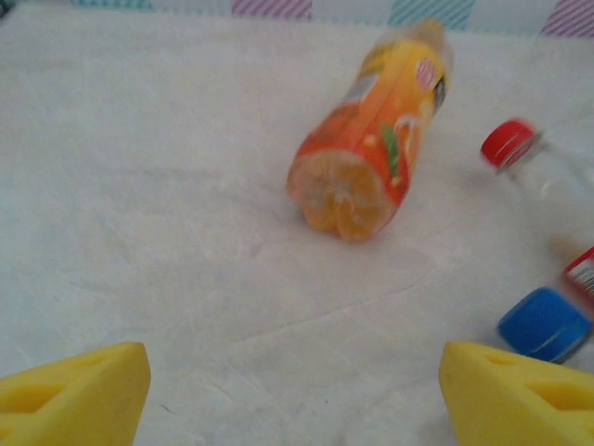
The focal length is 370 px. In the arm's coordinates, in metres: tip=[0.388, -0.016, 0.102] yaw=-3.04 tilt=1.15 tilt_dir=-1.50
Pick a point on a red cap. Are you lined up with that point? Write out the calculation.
Red cap: pixel (499, 148)
Where the gripper would land if it went straight down: (280, 427)
Gap right in the picture ~ 0.126 m
Gap up in the picture ~ 0.139 m
Picture right, in the arm's axes = (cos(yaw), sin(yaw)) = (cos(-3.04), sin(-3.04)) = (-0.995, -0.101)
Picture up, in the arm's axes = (-sin(yaw), cos(yaw)) = (0.101, -0.995)
Move = gap right * picture right + gap up * picture up = 0.126 * (-0.995, -0.101) + 0.139 * (0.101, -0.995) = (-0.111, -0.151) m
Target = tip + move = (0.388, -0.016) + (-0.111, -0.151) = (0.277, -0.167) m
Length of the move = sqrt((-0.111)**2 + (-0.151)**2) = 0.187 m
Lined up (within 0.02 m)? 0.187 >= 0.02, so no
